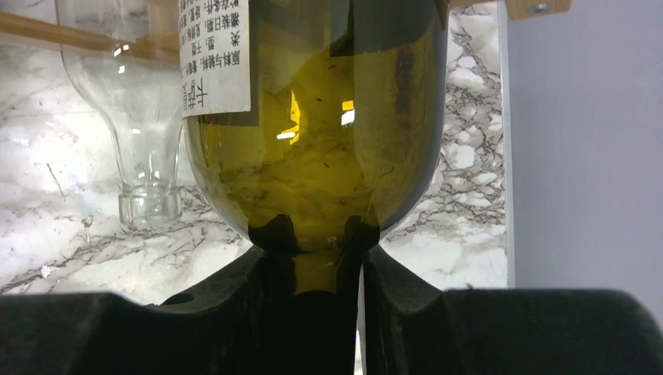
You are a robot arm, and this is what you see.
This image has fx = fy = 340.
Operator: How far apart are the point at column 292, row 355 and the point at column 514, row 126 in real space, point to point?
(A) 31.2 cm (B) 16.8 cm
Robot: A
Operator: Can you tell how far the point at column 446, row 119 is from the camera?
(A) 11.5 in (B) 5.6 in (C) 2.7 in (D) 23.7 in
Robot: A
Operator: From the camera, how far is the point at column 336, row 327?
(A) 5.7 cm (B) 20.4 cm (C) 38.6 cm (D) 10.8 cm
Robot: D
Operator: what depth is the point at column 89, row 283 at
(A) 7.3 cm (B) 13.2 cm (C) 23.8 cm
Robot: C
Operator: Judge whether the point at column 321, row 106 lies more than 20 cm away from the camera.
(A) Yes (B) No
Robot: B
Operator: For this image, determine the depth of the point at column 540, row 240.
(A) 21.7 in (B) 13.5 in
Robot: B
